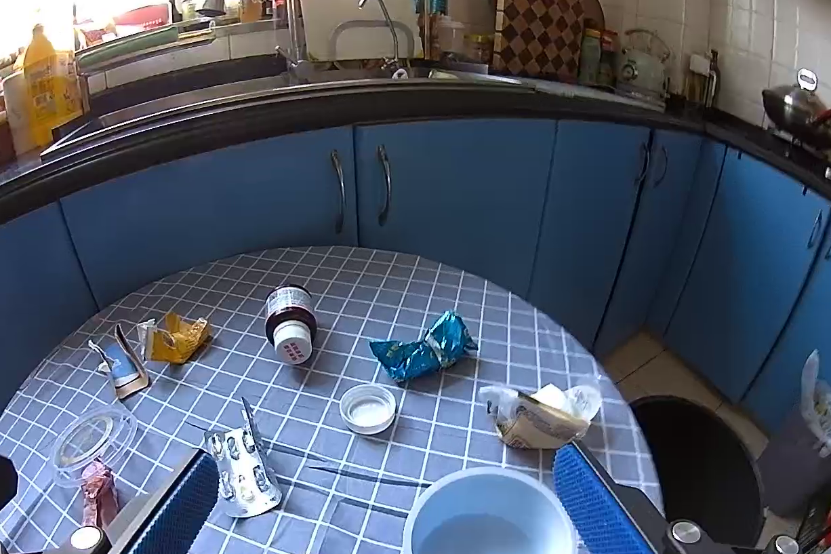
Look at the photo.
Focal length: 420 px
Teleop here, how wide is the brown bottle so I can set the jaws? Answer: 4.5 cm
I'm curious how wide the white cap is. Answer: 4.3 cm
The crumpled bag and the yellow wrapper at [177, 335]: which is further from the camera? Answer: the yellow wrapper
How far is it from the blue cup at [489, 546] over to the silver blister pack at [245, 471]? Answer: 16.6 cm
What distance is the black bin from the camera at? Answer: 39.2 cm
